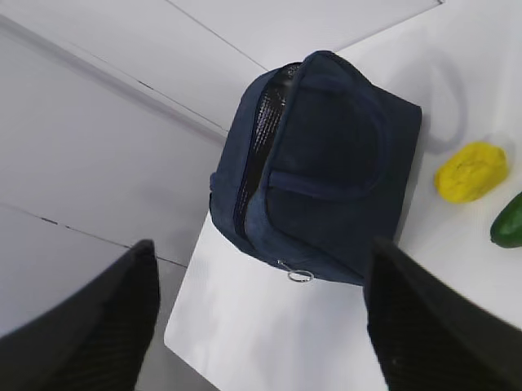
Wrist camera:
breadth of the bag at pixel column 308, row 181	21.7cm
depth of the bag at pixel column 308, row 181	37.2cm
